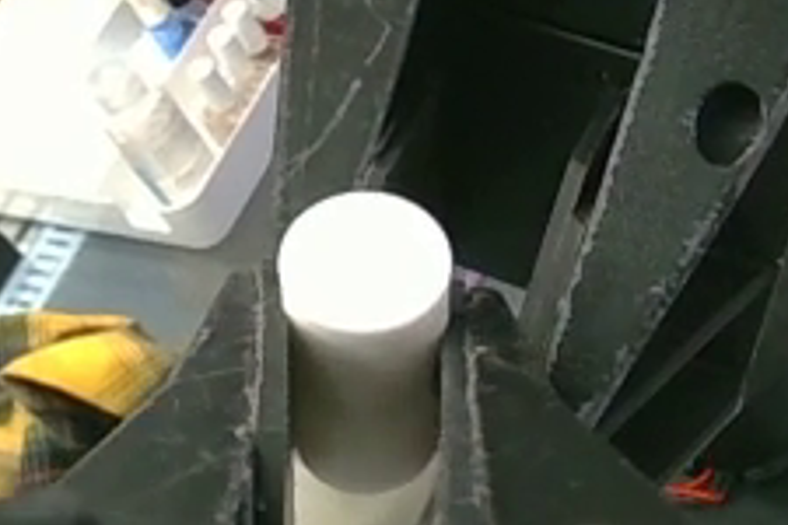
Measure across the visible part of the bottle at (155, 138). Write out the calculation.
Actual span ≈ 8.7 cm
Opposite edges: (102, 67), (195, 191)
Apparent span = √((195 - 102)² + (191 - 67)²) = 155 px
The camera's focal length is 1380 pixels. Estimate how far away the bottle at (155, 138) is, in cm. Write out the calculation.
Distance from the camera = focal length · actual span / apparent span = 1380 · 8.7 / 155 = 77.5 cm
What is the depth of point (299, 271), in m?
0.125
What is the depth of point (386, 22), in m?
0.164
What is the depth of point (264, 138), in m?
0.780
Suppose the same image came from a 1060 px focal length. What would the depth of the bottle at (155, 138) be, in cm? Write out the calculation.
Distance from the camera = focal length · actual span / apparent span = 1060 · 8.7 / 155 = 59.5 cm
